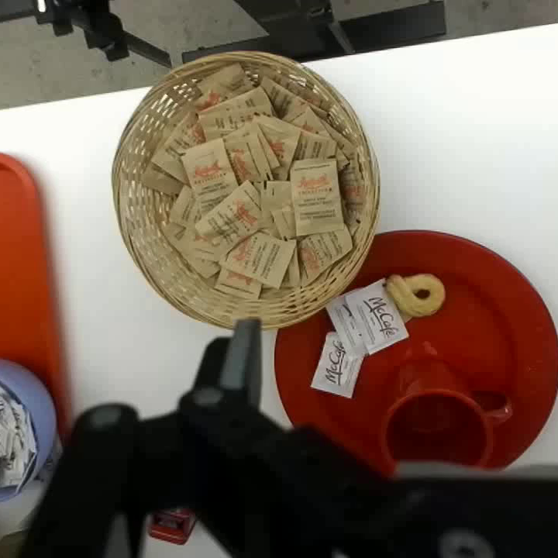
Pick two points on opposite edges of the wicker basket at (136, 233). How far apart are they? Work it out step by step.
Real span ≈ 21.7 cm
Opposite edges: (112, 190), (379, 190)
Apparent span = 379 - 112 = 267 px
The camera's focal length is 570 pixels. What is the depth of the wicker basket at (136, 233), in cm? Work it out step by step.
Distance from the camera = focal length · real span / apparent span = 570 · 21.7 / 267 = 46.3 cm
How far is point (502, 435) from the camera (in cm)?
53.4
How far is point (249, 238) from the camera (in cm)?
48.5
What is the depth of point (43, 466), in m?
0.584
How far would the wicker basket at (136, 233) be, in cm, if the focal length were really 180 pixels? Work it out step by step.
Distance from the camera = focal length · real span / apparent span = 180 · 21.7 / 267 = 14.6 cm
